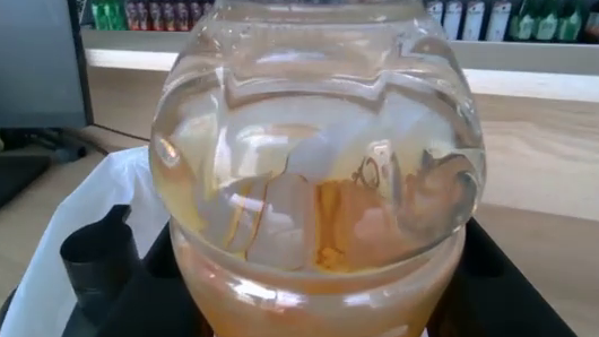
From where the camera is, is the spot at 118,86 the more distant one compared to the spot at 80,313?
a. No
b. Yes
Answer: b
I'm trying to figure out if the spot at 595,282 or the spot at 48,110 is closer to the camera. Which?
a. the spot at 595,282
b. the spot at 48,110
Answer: a
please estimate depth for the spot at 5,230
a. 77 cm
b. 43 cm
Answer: b
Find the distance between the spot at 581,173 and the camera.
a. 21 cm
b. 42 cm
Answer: b
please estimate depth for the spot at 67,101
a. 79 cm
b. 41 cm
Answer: b
